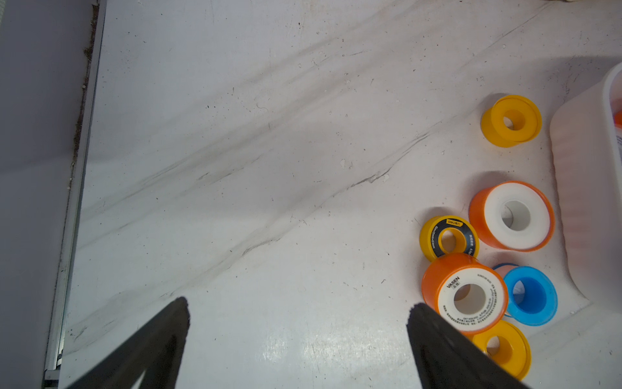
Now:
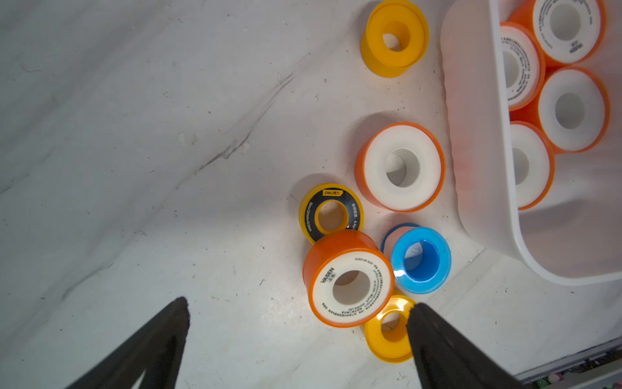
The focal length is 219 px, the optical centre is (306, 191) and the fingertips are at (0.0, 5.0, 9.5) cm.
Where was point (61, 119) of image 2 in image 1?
[270, 138]
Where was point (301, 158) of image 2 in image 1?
[426, 193]
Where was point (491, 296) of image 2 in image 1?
[595, 354]
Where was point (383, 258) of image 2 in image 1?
[501, 280]
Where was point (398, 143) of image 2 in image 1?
[513, 196]
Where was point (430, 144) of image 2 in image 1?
[540, 202]
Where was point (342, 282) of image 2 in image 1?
[457, 295]
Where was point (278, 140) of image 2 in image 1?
[411, 177]
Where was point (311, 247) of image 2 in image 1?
[433, 261]
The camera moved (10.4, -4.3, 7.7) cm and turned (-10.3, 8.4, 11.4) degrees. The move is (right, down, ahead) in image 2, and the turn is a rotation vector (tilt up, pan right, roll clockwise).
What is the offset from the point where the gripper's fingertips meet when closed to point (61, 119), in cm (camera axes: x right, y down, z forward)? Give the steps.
Same point in image 1: (270, 138)
Lens distortion: small
Corrected for the turn = (270, 138) rotated by (10.3, -8.4, -11.4) degrees = (218, 104)
Shift in x = 218 - 61 = 157 px
Pixels from centre = 218 - 306 = -88 px
Depth = (focal length * move right - pixels from centre * move ahead) / shift = (219 * 10.4 - (-88) * 7.7) / 157 = (2277.6 - (-677.6)) / 157 = 2955.2 / 157 = 18.8 cm
Right of the camera ~ -21.2 cm
Down from the camera ~ -5.9 cm
Offset = (right, down, depth) - fingertips = (-21.2, -5.9, 18.8) - (0.0, 5.0, 9.5) = (-21.2, -10.9, 9.3) cm
Between the fingers? no
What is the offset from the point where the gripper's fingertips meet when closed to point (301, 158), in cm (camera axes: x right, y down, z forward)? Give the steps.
Same point in image 1: (426, 193)
Lens distortion: small
Corrected for the turn = (426, 193) rotated by (10.3, -8.4, -11.4) degrees = (384, 135)
Shift in x = 384 - 301 = 83 px
Pixels from centre = 384 - 306 = 78 px
Depth = (focal length * move right - pixels from centre * move ahead) / shift = (219 * 10.4 - 78 * 7.7) / 83 = (2277.6 - 600.6) / 83 = 1677 / 83 = 20.2 cm
Right of the camera ~ -0.4 cm
Down from the camera ~ -2.9 cm
Offset = (right, down, depth) - fingertips = (-0.4, -2.9, 20.2) - (0.0, 5.0, 9.5) = (-0.4, -7.9, 10.7) cm
Between the fingers? no
